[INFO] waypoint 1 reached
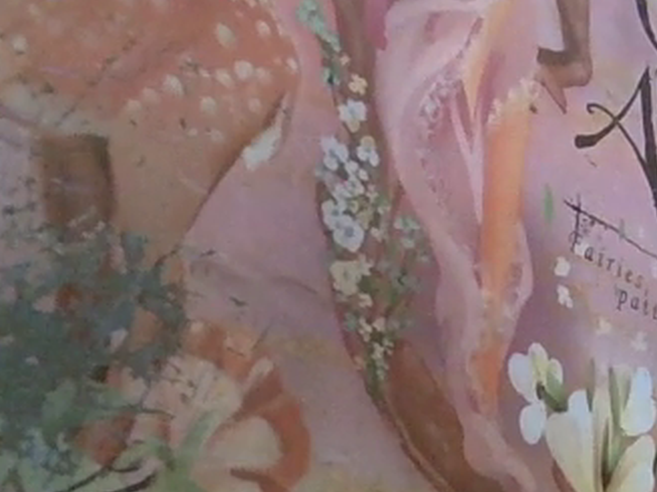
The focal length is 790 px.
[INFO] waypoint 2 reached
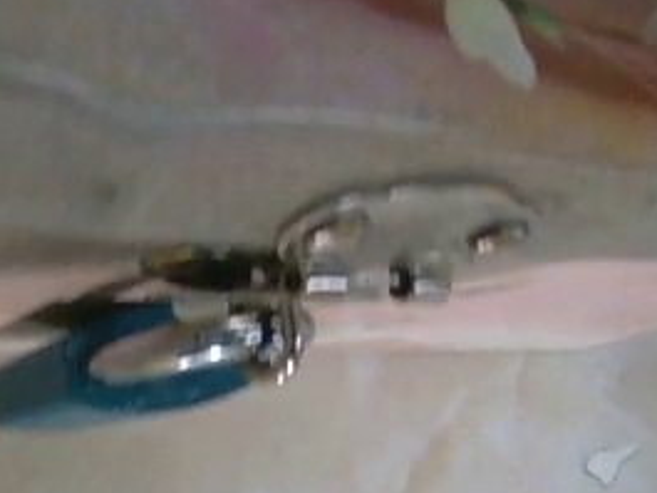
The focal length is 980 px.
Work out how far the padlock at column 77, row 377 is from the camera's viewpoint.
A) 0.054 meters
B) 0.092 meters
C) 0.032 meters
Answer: B)
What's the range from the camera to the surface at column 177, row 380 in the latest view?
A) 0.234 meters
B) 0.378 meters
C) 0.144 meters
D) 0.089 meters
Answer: D)
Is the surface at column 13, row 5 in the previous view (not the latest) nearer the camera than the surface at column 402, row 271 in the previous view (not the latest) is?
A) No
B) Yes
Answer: B)
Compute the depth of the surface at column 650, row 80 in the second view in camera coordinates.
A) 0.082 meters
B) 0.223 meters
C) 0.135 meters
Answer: A)
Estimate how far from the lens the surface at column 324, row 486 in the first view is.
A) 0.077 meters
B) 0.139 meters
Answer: A)
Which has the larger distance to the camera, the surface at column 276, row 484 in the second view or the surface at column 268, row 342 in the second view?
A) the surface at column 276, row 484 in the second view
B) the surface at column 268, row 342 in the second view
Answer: A)
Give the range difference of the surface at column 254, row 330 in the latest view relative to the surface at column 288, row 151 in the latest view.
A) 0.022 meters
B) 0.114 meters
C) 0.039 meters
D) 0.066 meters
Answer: A)
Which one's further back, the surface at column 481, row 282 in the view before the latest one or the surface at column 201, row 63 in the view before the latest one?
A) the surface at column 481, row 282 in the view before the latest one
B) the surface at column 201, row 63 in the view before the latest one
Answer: A)
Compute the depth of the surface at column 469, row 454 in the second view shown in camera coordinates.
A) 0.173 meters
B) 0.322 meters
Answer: A)
